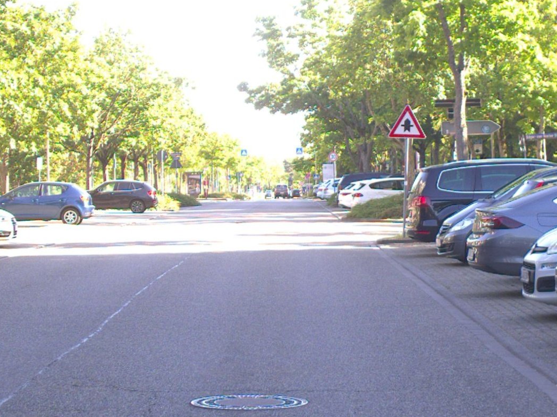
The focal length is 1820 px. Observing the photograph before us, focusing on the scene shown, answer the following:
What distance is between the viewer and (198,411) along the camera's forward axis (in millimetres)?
11830

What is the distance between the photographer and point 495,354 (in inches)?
622

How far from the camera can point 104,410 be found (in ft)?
39.2

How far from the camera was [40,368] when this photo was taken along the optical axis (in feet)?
48.5

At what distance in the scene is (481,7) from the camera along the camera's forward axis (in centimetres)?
4227

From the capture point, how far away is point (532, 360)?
50.3 feet

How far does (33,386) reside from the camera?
13.4 m

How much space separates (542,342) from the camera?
16.6 metres
